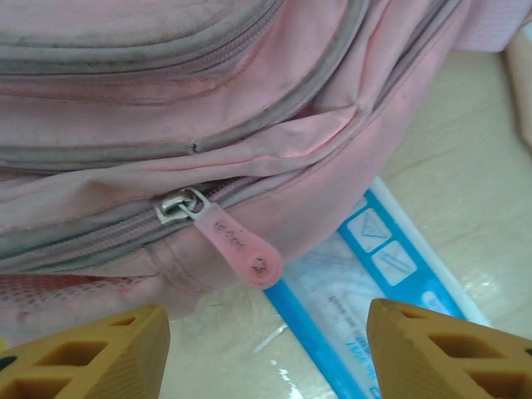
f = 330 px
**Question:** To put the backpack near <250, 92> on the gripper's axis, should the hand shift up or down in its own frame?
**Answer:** up

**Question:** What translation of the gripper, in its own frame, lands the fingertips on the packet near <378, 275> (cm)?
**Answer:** right by 5.6; down by 3.5; forward by 6.4

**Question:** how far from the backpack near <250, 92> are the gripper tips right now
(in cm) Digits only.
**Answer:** 7.6

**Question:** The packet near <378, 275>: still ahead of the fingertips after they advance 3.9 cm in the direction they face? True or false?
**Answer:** true

